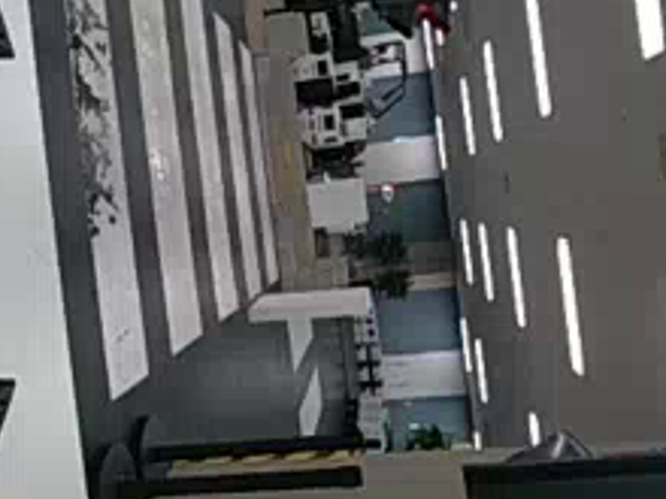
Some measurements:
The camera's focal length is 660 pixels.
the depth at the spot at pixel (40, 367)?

~55.1 centimetres

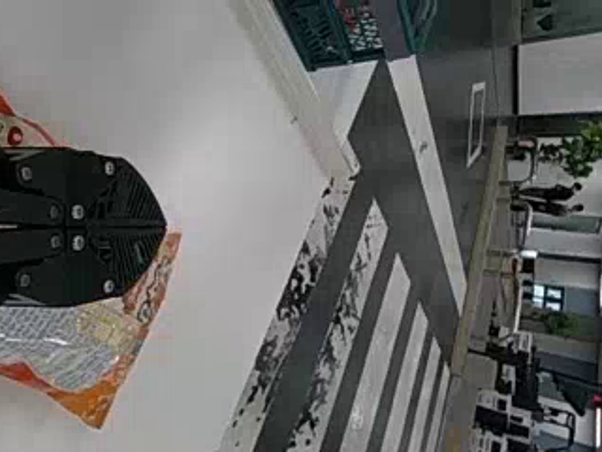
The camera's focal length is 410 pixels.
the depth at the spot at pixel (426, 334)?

~448.2 centimetres

